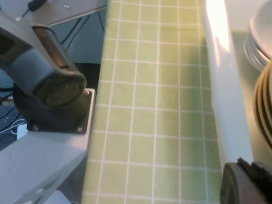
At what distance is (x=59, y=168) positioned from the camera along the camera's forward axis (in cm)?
45.1

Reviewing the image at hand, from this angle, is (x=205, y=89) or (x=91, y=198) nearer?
(x=91, y=198)

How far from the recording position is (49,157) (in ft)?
1.484

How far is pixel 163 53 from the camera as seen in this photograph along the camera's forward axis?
524 mm

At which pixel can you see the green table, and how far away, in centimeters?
(150, 117), 46.1 centimeters

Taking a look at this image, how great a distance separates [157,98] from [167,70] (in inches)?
2.46

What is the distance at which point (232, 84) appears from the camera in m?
0.341

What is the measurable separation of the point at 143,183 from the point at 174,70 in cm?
21.3

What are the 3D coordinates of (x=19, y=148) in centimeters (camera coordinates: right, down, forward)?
(-19.0, 7.7, 45.9)

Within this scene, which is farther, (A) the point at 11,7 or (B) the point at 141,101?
(A) the point at 11,7

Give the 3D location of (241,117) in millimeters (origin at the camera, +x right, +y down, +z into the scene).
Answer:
(122, 17, 316)

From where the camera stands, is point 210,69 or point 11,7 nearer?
point 210,69

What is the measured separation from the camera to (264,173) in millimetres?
95

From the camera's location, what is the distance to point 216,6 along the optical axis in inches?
16.18

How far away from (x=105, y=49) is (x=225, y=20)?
22.8 cm

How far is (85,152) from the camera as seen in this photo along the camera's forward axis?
450 millimetres

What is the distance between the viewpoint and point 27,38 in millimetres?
333

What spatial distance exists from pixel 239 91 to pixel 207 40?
0.308ft
